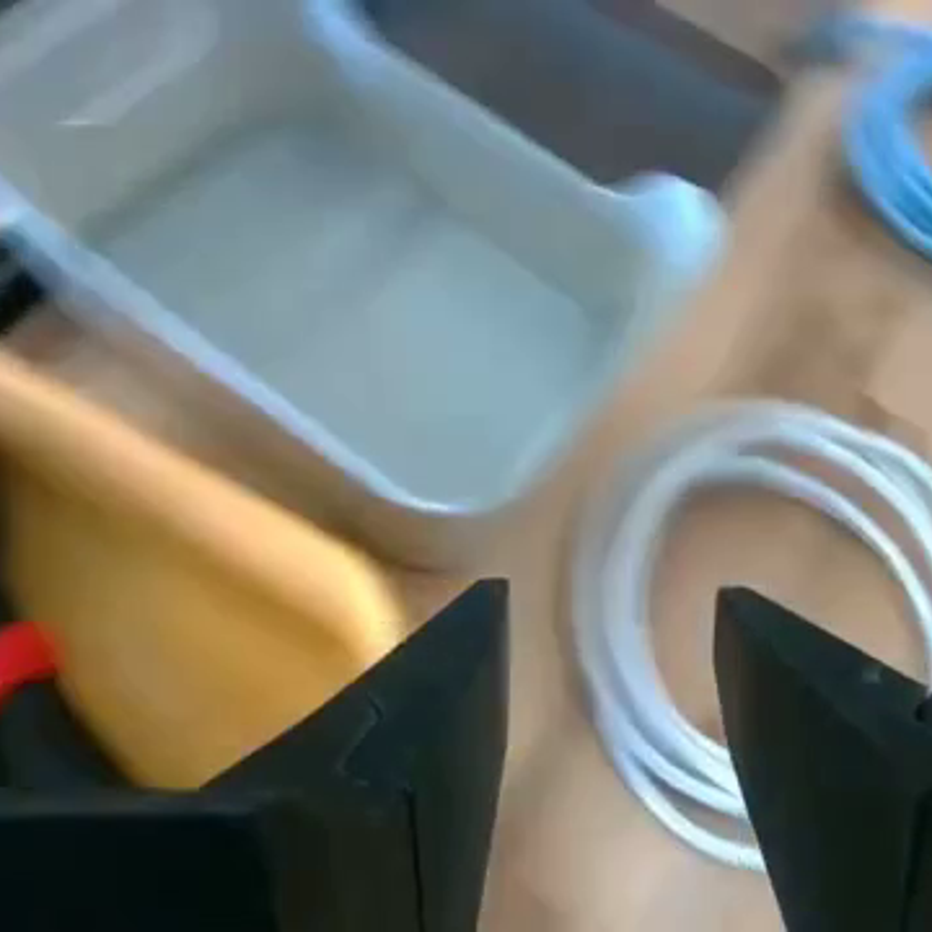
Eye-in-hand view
Q1. The gripper should point straight at the yellow bin at <94, 645>. How far must it move in each in-plane direction in centimetres? (Use 'can't see it' if it's out of view.)
A1. 14.8 left, then 8.3 down

